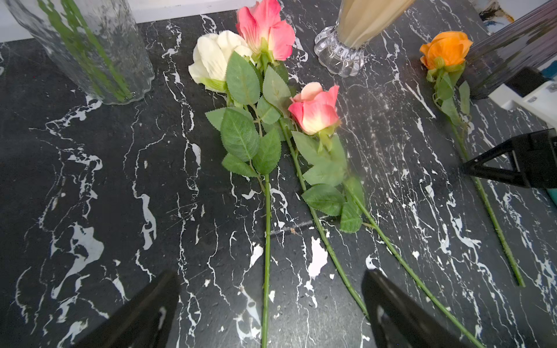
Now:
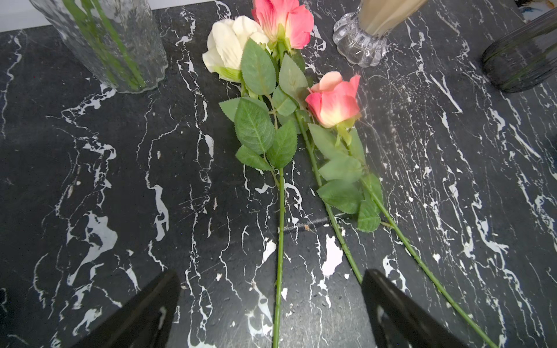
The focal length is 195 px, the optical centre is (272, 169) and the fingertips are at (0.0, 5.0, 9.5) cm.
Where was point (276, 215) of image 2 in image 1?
[263, 219]
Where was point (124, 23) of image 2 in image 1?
[110, 39]
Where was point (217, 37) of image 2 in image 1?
[202, 50]
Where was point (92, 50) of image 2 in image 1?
[78, 64]
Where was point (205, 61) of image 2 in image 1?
[191, 73]
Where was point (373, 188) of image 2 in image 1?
[355, 191]
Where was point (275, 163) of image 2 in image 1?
[261, 170]
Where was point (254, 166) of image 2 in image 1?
[240, 173]
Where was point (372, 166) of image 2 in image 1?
[353, 169]
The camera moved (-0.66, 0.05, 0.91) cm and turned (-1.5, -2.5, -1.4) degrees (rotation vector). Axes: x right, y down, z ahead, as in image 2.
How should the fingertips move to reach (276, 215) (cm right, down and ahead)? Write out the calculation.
Match in image 1: (263, 219)
Lens distortion: small
Without the rotation = (263, 219) rotated by (1.5, 2.5, 1.4) degrees = (270, 213)
Parallax in x = 270 - 276 = -6 px, too small to triangulate
Depth ≈ 22.1 cm
Right of the camera ≈ 0.4 cm
Down from the camera ≈ 4.8 cm
Offset = (right, down, depth) - fingertips = (0.4, 4.8, 22.1) - (0.0, 5.0, 9.5) = (0.4, -0.2, 12.6) cm
Would closing now pinch that exact spot? no
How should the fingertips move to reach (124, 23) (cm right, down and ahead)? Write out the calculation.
Match in image 1: (110, 39)
Lens distortion: small
Without the rotation = (110, 39) rotated by (1.5, 2.5, 1.4) degrees = (124, 32)
Parallax in y = 32 - 23 = 9 px, too small to triangulate
Depth ≈ 16.0 cm
Right of the camera ≈ -12.2 cm
Down from the camera ≈ -11.3 cm
Offset = (right, down, depth) - fingertips = (-12.2, -11.3, 16.0) - (0.0, 5.0, 9.5) = (-12.2, -16.3, 6.5) cm
Would closing now pinch that exact spot? no
